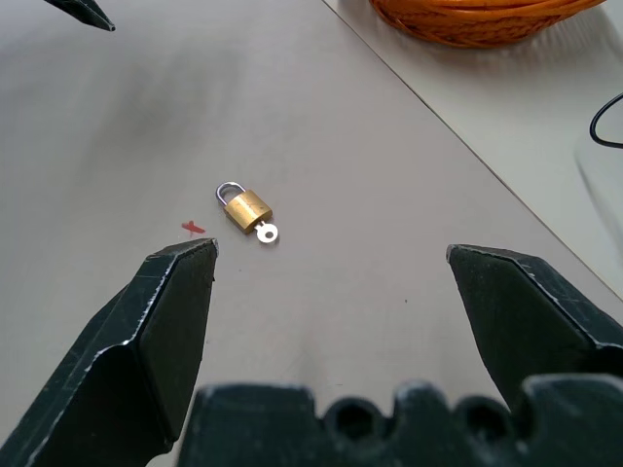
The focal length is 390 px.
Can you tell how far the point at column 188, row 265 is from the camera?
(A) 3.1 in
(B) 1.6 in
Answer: A
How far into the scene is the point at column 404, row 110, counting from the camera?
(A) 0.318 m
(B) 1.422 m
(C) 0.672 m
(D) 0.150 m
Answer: A
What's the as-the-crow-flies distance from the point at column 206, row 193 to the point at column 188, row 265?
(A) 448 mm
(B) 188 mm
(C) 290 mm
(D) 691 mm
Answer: B
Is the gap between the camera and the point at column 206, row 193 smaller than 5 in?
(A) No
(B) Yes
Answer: A
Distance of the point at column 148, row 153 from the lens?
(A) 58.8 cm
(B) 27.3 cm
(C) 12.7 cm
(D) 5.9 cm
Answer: B
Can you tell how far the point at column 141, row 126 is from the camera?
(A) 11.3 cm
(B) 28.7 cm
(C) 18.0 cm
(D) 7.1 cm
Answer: B
